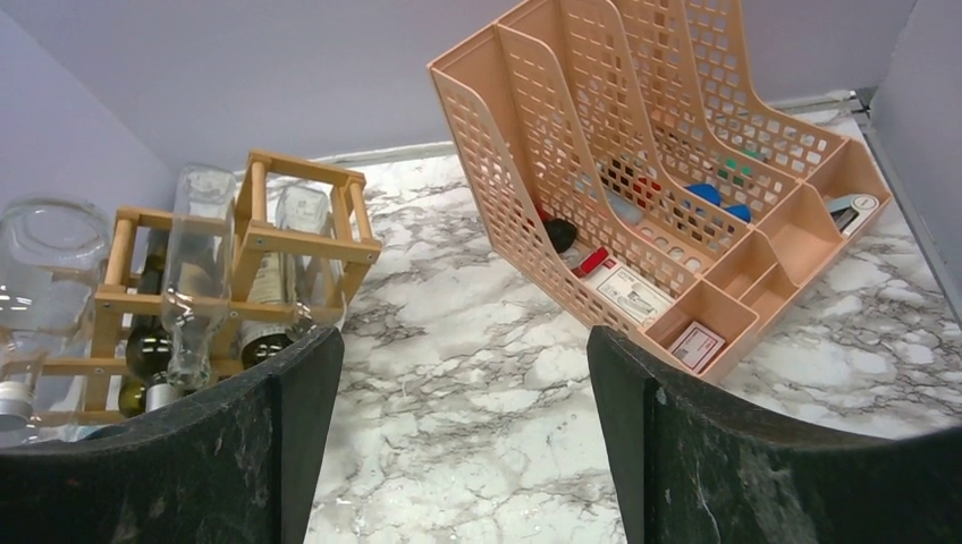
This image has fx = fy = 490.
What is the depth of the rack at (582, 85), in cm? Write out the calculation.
Real span ≈ 35.1 cm
Edge pixels: (520, 269), (748, 70)
Apparent span = √((748 - 520)² + (269 - 70)²) = 303 px
Distance = focal length × real span / apparent span = 490 × 35.1 / 303 = 56.8 cm
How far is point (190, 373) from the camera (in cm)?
39.2
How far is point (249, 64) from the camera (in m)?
0.74
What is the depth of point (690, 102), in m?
0.55
